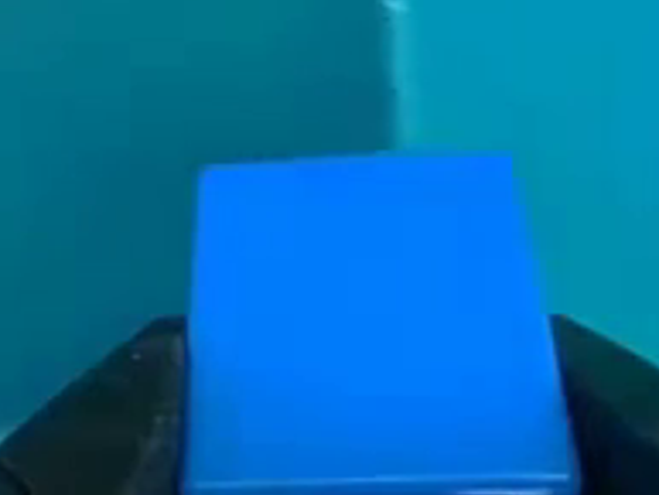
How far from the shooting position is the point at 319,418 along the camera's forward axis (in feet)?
0.28

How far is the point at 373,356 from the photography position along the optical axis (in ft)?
0.30

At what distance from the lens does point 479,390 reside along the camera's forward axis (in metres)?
0.09

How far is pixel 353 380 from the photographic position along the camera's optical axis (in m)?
0.09

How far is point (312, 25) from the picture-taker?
144 millimetres

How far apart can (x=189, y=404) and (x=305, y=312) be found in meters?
0.01

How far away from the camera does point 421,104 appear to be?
151 millimetres

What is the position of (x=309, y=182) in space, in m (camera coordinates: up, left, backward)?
(0.006, 0.002, -0.105)

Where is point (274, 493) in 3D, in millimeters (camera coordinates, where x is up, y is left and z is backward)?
(-18, 4, -82)

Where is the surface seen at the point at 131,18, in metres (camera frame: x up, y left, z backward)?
(0.029, 0.026, -0.139)

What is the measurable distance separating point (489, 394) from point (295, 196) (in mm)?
27

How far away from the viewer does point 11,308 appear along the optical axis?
147mm

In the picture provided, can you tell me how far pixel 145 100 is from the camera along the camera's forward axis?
143 mm

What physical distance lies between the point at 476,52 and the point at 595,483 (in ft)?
0.25

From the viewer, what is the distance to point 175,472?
85 millimetres
